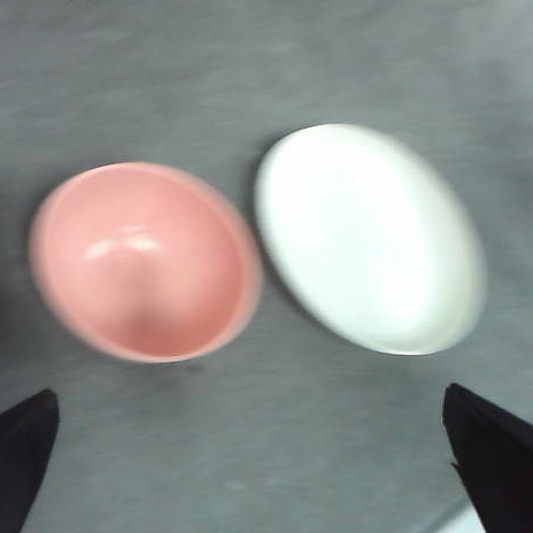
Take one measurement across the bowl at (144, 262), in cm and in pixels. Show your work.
Actual size ≈ 12.0 cm
Edges: (120, 163), (170, 361)
Apparent size = √((170 - 120)² + (361 - 163)²) = 204 px
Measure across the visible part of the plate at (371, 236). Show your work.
Actual size ≈ 21.0 cm
Edges: (291, 134), (451, 347)
Apparent size = √((451 - 291)² + (347 - 134)²) = 266 px
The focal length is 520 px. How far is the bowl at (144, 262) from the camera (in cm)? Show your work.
Depth = focal length · actual size / apparent size = 520 · 12.0 / 204 = 30.6 cm
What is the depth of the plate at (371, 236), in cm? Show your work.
Depth = focal length · actual size / apparent size = 520 · 21.0 / 266 = 41.1 cm
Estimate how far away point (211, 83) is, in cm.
43.7
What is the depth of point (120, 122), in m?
0.384
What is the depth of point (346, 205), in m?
0.437
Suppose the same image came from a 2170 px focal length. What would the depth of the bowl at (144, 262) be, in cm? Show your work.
Depth = focal length · actual size / apparent size = 2170 · 12.0 / 204 = 127.6 cm
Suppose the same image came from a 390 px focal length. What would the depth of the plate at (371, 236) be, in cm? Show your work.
Depth = focal length · actual size / apparent size = 390 · 21.0 / 266 = 30.8 cm
